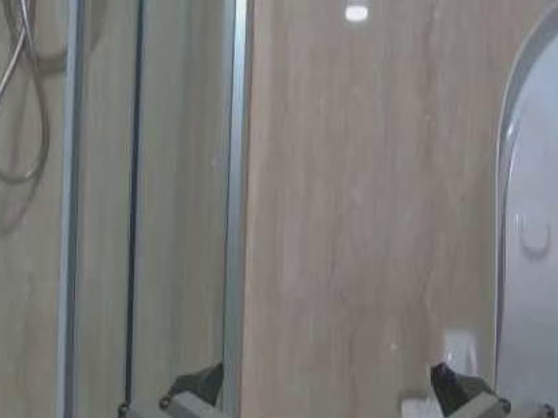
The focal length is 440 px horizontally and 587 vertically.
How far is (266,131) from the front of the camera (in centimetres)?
87.3

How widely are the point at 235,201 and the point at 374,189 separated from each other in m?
0.272

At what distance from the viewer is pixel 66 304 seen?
1.356 feet

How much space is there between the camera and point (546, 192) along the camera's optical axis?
0.494 meters

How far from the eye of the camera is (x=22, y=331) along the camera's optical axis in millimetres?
968

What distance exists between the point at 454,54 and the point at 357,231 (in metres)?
0.316

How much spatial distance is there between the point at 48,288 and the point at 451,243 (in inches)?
32.69

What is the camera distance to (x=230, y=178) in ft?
2.835

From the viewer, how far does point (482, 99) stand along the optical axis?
2.650ft

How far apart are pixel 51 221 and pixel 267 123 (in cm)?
49.4

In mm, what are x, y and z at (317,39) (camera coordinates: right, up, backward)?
(75, 252, -872)

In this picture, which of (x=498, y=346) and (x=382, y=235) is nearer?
(x=498, y=346)

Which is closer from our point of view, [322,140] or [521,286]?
[521,286]

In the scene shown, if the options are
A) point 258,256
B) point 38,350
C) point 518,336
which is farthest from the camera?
point 38,350

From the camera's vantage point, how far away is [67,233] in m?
0.400

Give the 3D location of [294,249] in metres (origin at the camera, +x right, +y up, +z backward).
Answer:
(0.028, -0.060, -0.839)

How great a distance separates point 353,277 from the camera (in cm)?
81.5

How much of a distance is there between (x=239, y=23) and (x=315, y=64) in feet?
0.521

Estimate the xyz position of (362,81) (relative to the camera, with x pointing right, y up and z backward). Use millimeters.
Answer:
(162, 187, -848)

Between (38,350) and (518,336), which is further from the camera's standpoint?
(38,350)

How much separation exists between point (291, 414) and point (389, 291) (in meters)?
0.254

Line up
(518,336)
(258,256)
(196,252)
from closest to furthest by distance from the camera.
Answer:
(518,336) → (196,252) → (258,256)

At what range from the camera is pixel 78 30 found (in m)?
0.416
